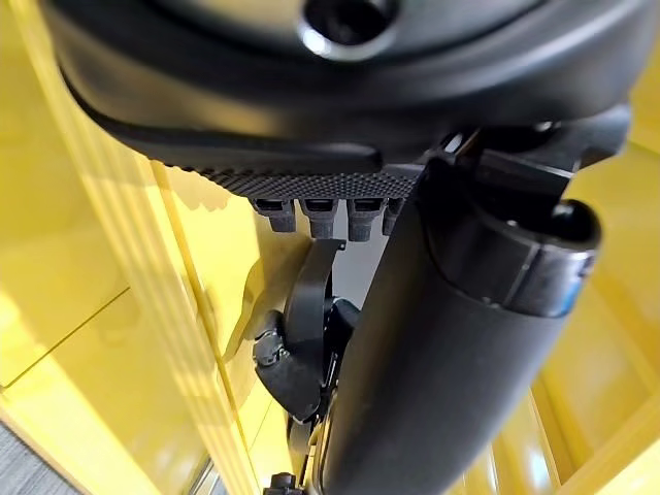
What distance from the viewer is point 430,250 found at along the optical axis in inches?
2.86

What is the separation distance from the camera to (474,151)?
65mm

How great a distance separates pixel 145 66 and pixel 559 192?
7.9 cm

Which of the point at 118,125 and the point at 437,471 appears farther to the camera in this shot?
the point at 437,471

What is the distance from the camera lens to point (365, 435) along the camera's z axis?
10.1 cm

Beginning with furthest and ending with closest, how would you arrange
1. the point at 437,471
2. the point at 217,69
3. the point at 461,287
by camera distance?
the point at 437,471 → the point at 461,287 → the point at 217,69

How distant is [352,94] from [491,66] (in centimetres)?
2.3

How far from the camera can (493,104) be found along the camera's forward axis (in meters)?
0.054

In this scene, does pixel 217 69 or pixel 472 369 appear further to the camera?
pixel 472 369

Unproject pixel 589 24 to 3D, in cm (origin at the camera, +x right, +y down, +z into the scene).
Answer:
(3.1, -3.0, 3.9)

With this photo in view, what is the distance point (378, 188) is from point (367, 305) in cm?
3.4

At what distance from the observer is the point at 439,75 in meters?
0.051

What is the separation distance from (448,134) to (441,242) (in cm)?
2.3

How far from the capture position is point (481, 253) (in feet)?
0.218

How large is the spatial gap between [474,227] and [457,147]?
0.018 m

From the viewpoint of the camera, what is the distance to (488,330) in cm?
7.7

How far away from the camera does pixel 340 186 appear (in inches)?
3.48

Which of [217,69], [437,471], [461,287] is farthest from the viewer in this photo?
[437,471]

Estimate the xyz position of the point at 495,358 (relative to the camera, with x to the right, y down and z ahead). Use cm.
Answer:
(3.8, 2.5, 7.8)

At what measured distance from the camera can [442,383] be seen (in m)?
0.089

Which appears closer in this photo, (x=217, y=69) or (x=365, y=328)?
(x=217, y=69)

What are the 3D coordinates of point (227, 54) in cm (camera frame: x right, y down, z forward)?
(-2.0, -3.5, 5.3)
